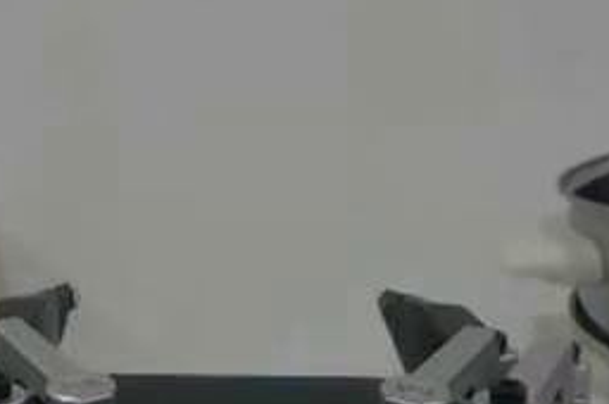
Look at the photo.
Guess how far the cream-white oblong handle at (553, 257) is from the lens. In centimeters, please. -> 40.9 centimeters
width of the cream-white oblong handle at (553, 257) (centimeters)? -> 4.7 centimeters
